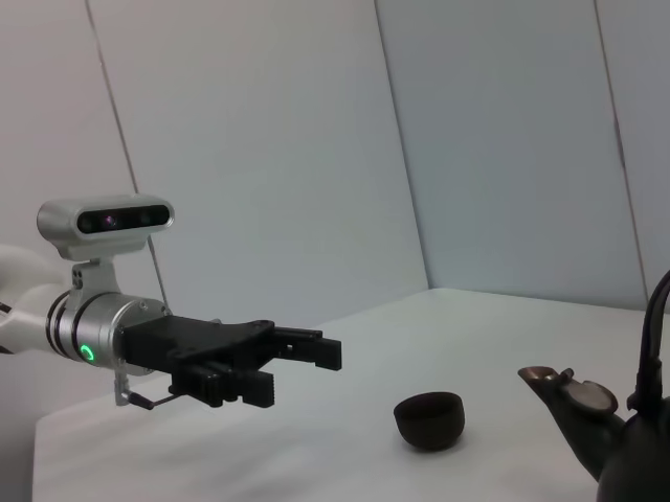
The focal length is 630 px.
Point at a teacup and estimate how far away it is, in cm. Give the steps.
Location: (429, 419)
Opposite edges: (398, 427), (464, 416)
Span in the image = √((464 - 398)² + (427 - 416)²) = 67 px
True span ≈ 4.8 cm
Distance = focal length · true span / span in the image = 630 · 4.8 / 67 = 45.1 cm
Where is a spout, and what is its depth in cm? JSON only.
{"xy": [571, 402], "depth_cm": 28.8}
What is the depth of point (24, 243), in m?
0.746
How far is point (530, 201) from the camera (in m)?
0.778
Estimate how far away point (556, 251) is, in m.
0.765
